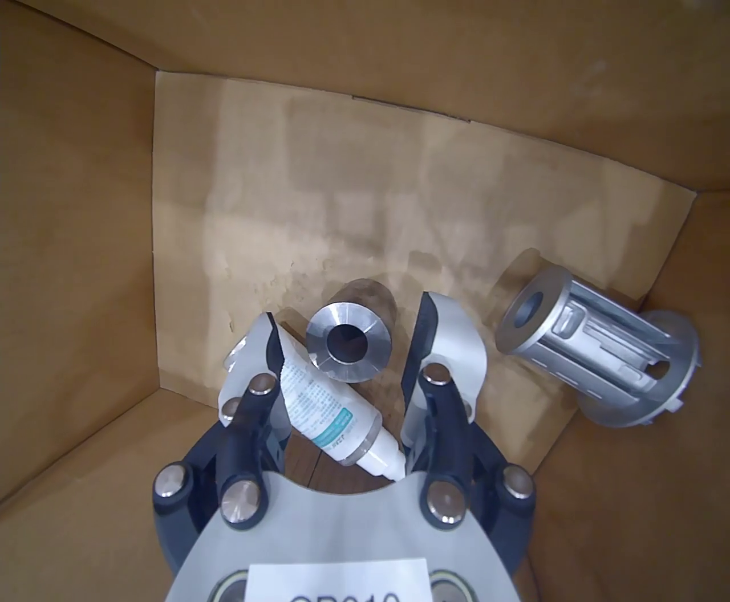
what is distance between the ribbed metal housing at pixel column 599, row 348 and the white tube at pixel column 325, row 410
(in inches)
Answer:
A string stretched from the ribbed metal housing at pixel column 599, row 348 to the white tube at pixel column 325, row 410 would measure 5in.
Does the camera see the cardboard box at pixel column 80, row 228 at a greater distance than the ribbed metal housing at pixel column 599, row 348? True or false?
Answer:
true
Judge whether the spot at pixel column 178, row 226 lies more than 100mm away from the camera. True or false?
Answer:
true
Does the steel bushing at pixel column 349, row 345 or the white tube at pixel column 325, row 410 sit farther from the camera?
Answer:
Between the steel bushing at pixel column 349, row 345 and the white tube at pixel column 325, row 410, the greater distance from the camera belongs to the white tube.
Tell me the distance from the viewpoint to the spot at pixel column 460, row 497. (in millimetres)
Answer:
The estimated depth of the spot at pixel column 460, row 497 from the camera is 58mm.
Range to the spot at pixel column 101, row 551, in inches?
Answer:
In this image, the depth of the spot at pixel column 101, row 551 is roughly 5in.
